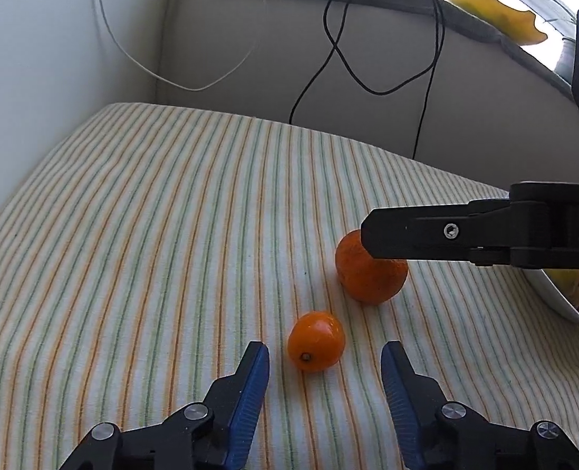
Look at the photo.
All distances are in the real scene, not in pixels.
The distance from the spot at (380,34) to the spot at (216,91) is 24.0 cm.
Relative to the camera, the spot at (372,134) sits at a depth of 47.7 cm.
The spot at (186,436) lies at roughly 6.5 cm from the camera.
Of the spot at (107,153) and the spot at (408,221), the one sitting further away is the spot at (107,153).
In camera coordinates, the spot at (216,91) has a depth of 42.8 cm.
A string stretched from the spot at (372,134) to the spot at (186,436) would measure 48.5 cm.
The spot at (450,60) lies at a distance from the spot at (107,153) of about 45.0 cm.
